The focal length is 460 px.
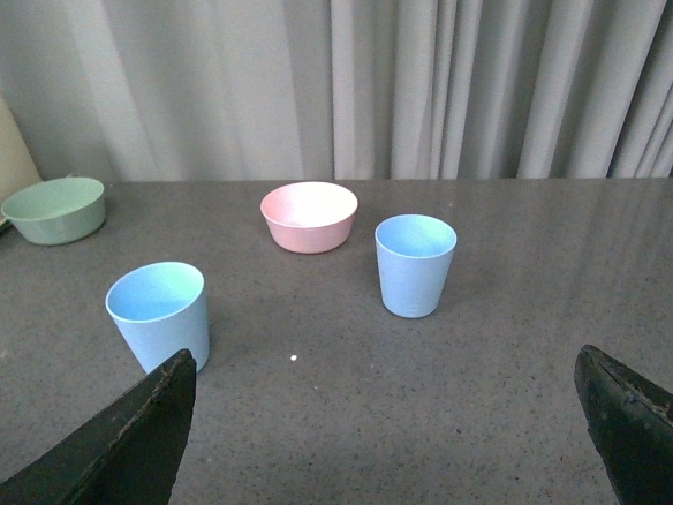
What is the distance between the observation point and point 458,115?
0.667 metres

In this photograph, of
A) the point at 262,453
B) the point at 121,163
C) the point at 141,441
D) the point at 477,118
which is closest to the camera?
the point at 141,441

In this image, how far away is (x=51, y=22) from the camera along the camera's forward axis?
635 millimetres

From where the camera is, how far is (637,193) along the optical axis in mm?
697

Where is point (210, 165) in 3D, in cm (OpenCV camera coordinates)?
(-20.6, -14.3, 75.7)

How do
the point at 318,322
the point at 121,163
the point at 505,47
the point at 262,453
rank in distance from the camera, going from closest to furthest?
the point at 262,453 < the point at 318,322 < the point at 505,47 < the point at 121,163

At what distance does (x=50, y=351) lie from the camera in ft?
1.410

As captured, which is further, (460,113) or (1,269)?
(460,113)

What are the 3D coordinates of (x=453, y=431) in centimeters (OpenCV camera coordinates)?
(9.0, 13.7, 34.7)

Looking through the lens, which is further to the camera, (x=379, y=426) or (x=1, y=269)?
(x=1, y=269)

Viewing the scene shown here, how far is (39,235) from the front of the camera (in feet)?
1.911

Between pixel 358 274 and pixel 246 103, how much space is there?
13.09 inches

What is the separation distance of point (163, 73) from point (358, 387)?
54.0 centimetres

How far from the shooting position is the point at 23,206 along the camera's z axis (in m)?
0.615

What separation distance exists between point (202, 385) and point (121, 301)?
0.097m

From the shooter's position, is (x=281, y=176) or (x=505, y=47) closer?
(x=505, y=47)

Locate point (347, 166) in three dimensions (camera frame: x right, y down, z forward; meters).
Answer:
(0.018, -0.136, 0.730)

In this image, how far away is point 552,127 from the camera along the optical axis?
2.242ft

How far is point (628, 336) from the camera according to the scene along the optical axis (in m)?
0.432

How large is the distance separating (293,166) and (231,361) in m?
0.401

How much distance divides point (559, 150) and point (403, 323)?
462 mm

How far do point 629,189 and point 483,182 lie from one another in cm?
22.5

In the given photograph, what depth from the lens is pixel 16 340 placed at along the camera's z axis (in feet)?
1.453
